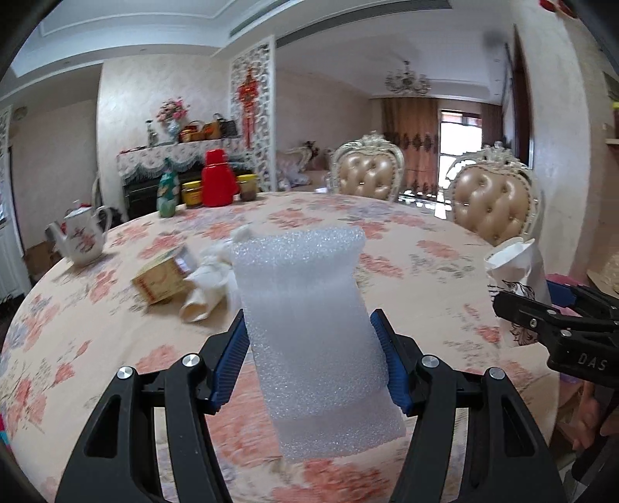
Say how far the spot at (386, 168) is from the red thermos @ (219, 178). No need to be exact. Don't use digits. Nine hundred ninety-one millimetres
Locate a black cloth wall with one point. Not found
Distance from camera to the spot at (130, 202) minus distance to the round flowered table @ (418, 252): what is it? No need to be exact. Don't use digits. One thousand three hundred fifty-eight millimetres
Find a white foam sheet and give the pixel. (310, 333)
What is the direct line distance between the spot at (479, 128) and the yellow carton @ (160, 281)? No need to be exact. Don't use digits. Five thousand eight hundred seventy-one millimetres
